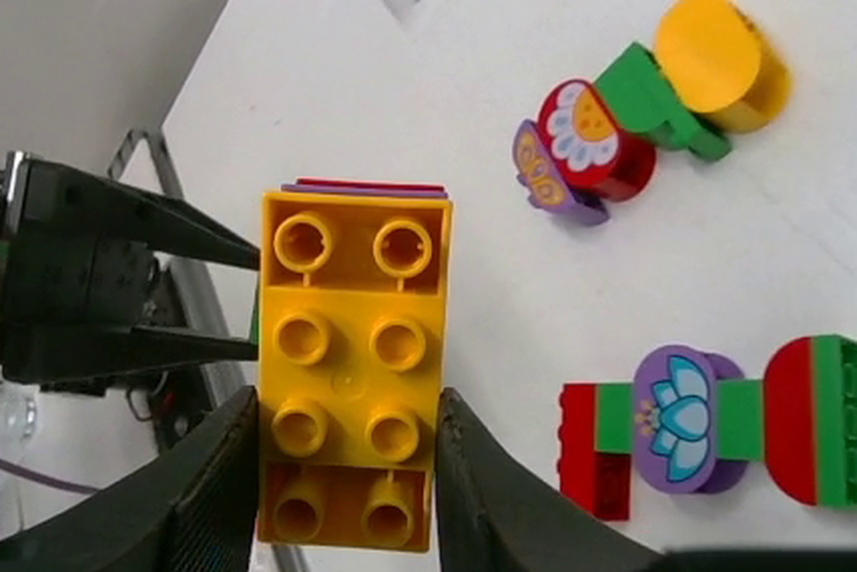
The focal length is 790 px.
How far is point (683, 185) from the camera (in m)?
0.382
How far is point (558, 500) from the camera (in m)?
0.092
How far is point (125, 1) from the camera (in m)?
0.824
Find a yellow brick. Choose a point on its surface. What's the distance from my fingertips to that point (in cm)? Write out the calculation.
Where the fingertips would meet: pixel (350, 404), depth ~ 14.9 cm
Yellow brick: pixel (354, 350), depth ~ 13.3 cm
Ahead = object depth - fingertip depth = 13.3 - 14.9 = -1.6 cm
Right of the fingertips ~ 0.1 cm
Down from the fingertips ~ -1.1 cm
Straight-line distance = sqrt(ahead**2 + right**2 + down**2) = sqrt((-1.6)**2 + 0.1**2 + (-1.1)**2) = 1.9 cm
